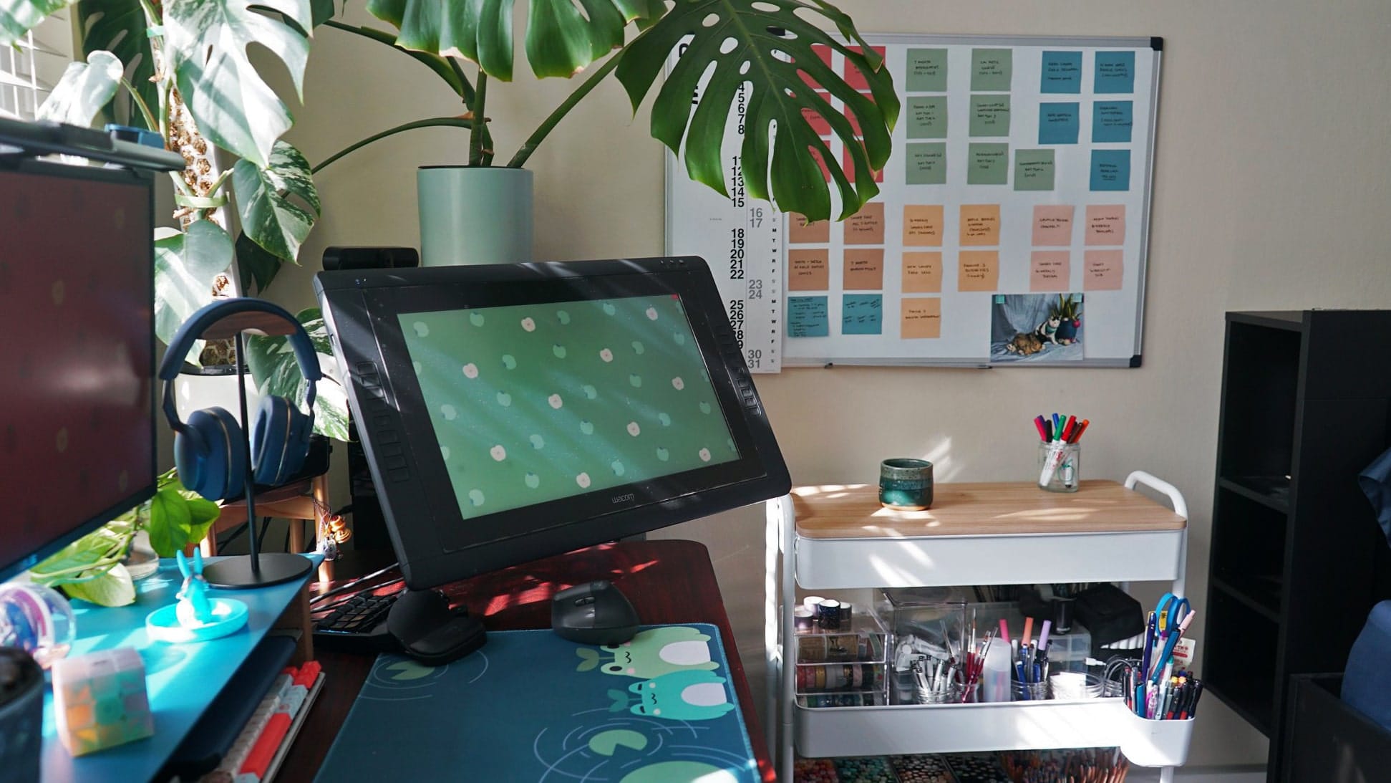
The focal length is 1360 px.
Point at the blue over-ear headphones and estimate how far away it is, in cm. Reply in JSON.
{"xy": [221, 430], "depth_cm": 132.1}
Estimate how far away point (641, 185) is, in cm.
241.1
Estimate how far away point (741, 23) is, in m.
1.777
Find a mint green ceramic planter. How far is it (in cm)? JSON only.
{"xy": [475, 214], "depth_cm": 194.1}
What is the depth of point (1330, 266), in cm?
257.8
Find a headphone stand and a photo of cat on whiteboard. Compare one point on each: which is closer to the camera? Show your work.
Headphone stand: pixel (253, 559), depth ≈ 141.2 cm
Photo of cat on whiteboard: pixel (1036, 327), depth ≈ 250.3 cm
Depths: 141.2 < 250.3
Closer to the camera: headphone stand
